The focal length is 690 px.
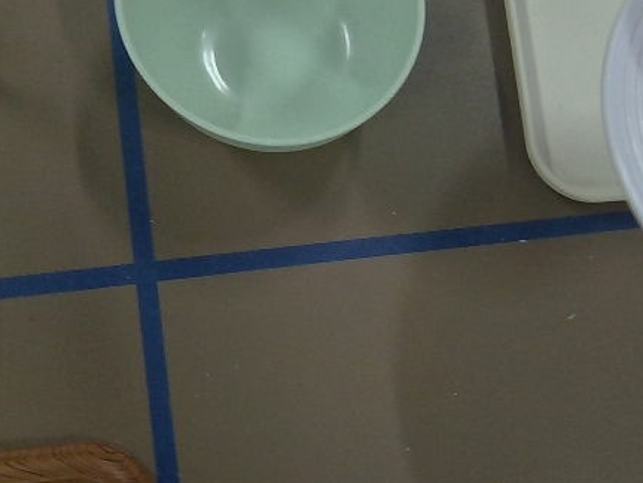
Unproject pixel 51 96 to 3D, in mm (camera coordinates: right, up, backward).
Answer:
(-134, 72, -345)

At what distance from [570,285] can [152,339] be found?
21.3 centimetres

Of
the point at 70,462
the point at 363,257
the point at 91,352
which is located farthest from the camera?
the point at 363,257

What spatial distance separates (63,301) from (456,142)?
0.696ft

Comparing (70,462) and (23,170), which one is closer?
(70,462)

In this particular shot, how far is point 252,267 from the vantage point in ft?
1.116

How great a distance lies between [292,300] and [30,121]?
15.6cm

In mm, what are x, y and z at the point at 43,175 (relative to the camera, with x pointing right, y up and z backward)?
(-135, 32, -337)

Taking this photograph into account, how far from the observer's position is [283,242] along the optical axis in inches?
13.55

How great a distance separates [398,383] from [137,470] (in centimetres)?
12.9

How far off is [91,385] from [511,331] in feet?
0.680

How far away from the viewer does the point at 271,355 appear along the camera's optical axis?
0.333 m

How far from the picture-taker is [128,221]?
1.108 feet

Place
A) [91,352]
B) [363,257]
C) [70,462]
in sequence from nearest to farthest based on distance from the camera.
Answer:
[70,462] < [91,352] < [363,257]

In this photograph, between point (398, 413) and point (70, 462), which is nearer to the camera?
point (70, 462)

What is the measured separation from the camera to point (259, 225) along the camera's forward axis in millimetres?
344

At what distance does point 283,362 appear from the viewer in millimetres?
333

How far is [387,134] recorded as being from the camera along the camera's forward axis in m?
0.359

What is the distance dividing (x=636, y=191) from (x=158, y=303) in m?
0.214

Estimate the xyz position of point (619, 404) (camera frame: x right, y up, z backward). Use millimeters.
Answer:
(151, -82, -347)

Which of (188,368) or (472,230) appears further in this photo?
(472,230)

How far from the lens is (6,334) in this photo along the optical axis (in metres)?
0.321

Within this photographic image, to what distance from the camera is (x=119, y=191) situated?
340 mm
